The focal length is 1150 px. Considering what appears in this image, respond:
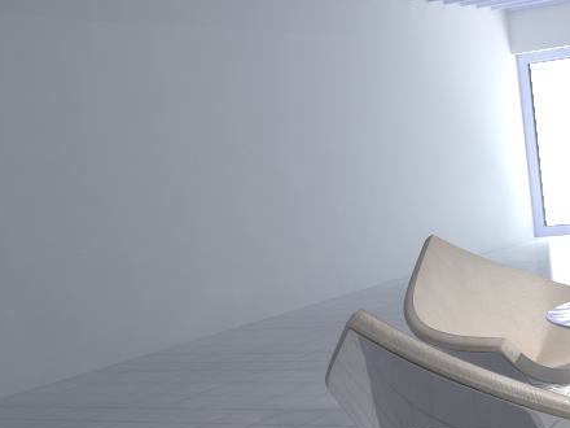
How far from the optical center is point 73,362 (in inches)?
273

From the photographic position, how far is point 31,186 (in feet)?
22.3

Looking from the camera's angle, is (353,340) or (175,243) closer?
(353,340)

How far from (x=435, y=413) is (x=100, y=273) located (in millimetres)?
4986

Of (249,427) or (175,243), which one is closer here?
(249,427)

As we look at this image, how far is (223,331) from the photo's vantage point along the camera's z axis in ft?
26.4

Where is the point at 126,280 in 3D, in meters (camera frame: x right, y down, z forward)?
(-0.98, 0.42, 7.34)

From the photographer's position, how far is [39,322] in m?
6.75

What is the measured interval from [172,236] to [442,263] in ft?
12.2

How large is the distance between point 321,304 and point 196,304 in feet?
4.42

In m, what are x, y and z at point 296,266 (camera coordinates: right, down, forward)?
(0.09, 0.40, 8.80)

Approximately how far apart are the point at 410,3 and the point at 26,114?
15.6 ft

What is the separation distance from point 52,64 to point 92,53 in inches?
13.4

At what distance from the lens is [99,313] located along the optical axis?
713 centimetres

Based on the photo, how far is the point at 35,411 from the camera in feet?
19.5

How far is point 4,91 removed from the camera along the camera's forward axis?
22.0 ft

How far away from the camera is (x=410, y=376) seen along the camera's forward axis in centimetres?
236

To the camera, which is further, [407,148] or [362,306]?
[407,148]

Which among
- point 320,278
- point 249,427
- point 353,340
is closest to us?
point 353,340

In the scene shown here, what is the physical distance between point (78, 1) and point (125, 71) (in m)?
0.52

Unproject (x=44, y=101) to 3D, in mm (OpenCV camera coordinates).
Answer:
(-1378, -644, 6929)

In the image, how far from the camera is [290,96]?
351 inches

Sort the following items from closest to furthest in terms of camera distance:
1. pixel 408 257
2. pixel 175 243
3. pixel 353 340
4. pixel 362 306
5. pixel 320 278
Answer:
pixel 353 340 < pixel 175 243 < pixel 362 306 < pixel 320 278 < pixel 408 257
